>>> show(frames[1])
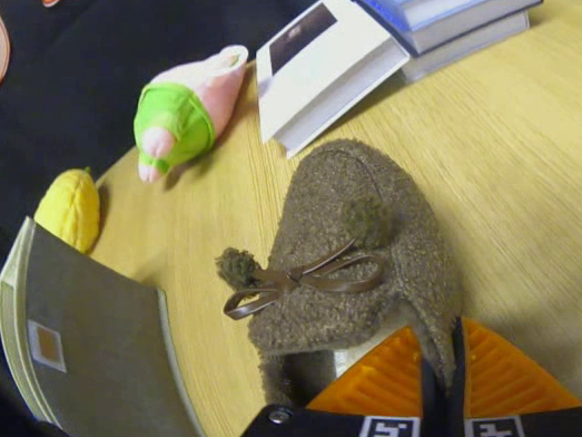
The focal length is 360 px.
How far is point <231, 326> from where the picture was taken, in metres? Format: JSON {"result_m": 0.295}
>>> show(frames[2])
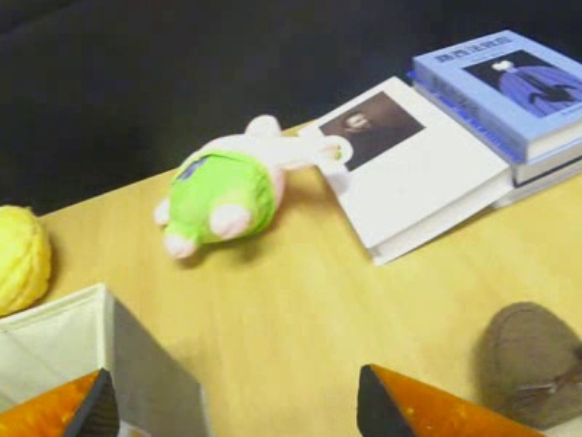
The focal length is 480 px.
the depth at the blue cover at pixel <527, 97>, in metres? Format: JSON {"result_m": 0.460}
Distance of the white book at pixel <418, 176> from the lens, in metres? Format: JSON {"result_m": 0.483}
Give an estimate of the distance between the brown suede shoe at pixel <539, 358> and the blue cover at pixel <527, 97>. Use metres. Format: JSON {"result_m": 0.328}
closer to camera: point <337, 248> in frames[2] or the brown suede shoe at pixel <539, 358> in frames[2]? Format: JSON {"result": "brown suede shoe at pixel <539, 358> in frames[2]"}
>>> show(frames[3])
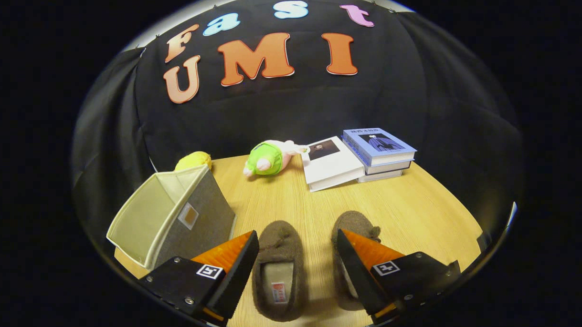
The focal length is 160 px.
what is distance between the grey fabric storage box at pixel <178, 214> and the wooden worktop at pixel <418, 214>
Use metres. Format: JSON {"result_m": 0.463}
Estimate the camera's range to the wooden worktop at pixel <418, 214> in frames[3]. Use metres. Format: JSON {"result_m": 0.256}
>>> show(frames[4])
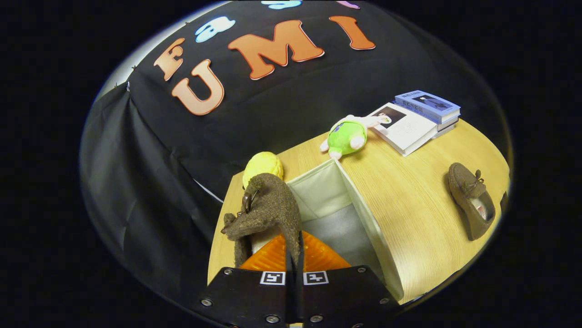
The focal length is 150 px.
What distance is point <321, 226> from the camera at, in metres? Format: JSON {"result_m": 0.323}
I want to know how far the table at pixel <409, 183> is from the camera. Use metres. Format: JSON {"result_m": 0.291}
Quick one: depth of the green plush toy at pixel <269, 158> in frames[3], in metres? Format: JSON {"result_m": 0.451}
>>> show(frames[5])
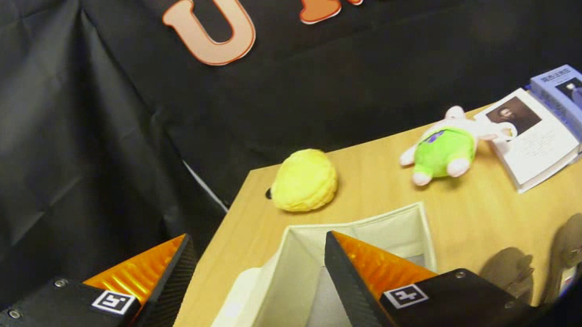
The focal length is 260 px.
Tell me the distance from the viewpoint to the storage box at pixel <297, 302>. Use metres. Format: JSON {"result_m": 0.336}
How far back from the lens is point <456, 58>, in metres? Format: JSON {"result_m": 0.553}
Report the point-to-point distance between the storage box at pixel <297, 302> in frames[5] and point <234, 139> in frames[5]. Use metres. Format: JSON {"result_m": 0.739}
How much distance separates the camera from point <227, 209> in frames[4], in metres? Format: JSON {"result_m": 0.560}
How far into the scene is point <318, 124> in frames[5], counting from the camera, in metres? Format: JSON {"result_m": 0.813}
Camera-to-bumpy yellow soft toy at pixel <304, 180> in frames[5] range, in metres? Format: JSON {"result_m": 0.560}
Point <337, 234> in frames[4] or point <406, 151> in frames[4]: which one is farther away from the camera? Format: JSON {"result": "point <406, 151> in frames[4]"}
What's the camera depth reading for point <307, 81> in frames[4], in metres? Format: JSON {"result_m": 0.546}
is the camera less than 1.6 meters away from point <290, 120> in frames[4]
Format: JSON {"result": true}
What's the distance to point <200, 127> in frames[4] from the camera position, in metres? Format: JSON {"result_m": 0.658}
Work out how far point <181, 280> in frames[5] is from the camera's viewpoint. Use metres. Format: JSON {"result_m": 0.112}
